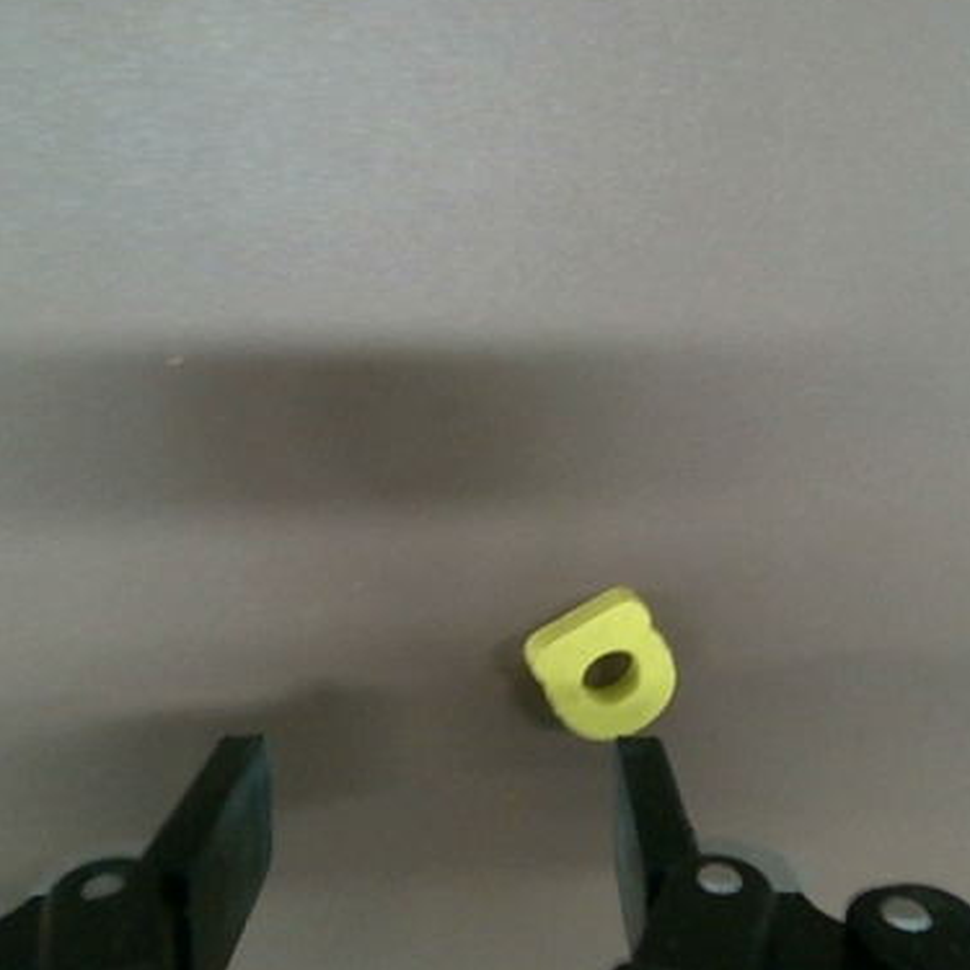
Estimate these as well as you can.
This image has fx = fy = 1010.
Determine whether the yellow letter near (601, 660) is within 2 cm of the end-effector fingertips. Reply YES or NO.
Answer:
NO.
